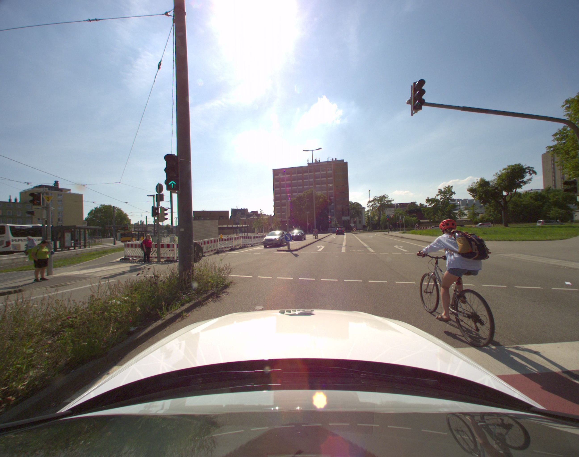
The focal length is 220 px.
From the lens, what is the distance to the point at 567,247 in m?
11.6

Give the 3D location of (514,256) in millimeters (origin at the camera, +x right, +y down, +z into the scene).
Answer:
(10637, 1378, 10415)

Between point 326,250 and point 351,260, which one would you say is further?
point 326,250

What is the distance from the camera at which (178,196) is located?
522cm

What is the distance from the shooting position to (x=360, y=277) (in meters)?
6.76

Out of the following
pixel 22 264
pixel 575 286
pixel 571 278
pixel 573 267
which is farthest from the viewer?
pixel 22 264

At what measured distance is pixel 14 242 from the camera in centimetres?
2195

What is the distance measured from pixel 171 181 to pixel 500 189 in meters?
50.7

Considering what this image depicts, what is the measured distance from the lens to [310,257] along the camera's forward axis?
1167 centimetres

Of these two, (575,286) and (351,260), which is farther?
(351,260)

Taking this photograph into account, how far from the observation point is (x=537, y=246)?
12489 millimetres

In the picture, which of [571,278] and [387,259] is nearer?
[571,278]

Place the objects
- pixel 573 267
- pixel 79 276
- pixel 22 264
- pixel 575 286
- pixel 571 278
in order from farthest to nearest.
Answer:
pixel 22 264 → pixel 79 276 → pixel 573 267 → pixel 571 278 → pixel 575 286

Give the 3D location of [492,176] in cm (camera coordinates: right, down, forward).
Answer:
(3594, -903, 3914)

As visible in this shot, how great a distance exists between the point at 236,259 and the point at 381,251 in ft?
28.9

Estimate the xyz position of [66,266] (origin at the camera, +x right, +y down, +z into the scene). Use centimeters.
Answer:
(-1318, 226, 1256)

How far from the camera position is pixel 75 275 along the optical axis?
9.10m

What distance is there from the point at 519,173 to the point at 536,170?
7.24ft

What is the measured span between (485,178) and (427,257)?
5118 cm

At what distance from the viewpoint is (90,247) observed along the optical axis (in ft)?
98.4

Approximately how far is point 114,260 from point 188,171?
12611mm

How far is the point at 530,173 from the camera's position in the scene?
35739mm

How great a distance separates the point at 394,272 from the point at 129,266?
12.4 m
